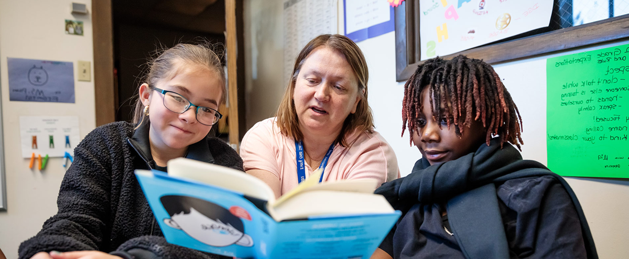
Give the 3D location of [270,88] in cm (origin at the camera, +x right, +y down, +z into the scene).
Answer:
(-35, -32, 283)

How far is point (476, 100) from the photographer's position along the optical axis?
2.86 feet

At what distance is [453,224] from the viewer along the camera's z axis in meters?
0.81

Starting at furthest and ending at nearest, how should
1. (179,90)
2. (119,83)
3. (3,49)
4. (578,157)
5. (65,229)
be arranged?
(119,83)
(3,49)
(578,157)
(179,90)
(65,229)

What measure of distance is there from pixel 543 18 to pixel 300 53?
0.82 meters

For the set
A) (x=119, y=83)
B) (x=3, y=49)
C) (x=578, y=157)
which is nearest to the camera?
(x=578, y=157)

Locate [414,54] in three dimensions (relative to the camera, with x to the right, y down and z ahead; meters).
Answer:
(0.47, -0.35, 1.69)

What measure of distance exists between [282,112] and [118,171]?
0.57 metres

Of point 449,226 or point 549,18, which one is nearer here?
point 449,226

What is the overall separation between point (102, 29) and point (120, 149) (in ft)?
5.47

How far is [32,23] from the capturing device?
6.91ft

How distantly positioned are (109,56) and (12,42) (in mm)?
485

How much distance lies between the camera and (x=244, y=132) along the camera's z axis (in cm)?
314

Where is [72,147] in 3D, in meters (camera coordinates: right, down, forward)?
(-1.47, 0.11, 2.20)

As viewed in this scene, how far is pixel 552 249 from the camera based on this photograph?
0.70m

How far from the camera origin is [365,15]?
6.51 ft

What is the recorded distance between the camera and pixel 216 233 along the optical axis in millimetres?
573

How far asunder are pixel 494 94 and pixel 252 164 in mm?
726

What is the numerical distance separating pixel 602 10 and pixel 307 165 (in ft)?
3.29

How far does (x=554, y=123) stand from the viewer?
115cm

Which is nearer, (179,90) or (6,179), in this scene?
(179,90)

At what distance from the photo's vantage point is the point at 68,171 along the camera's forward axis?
885 millimetres

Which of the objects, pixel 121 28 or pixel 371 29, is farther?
pixel 121 28
